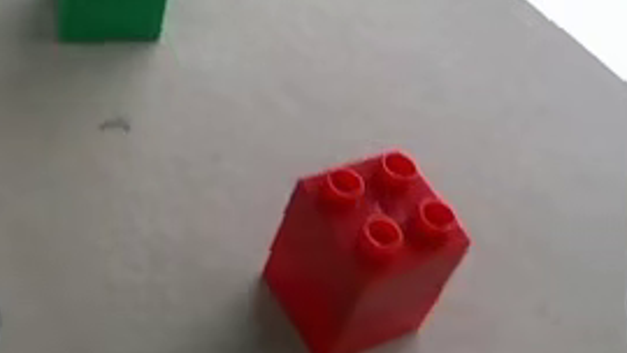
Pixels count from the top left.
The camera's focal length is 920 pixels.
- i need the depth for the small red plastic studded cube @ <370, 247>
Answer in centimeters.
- The depth is 19.5 cm.
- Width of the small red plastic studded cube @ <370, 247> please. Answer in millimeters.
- About 46 mm across.
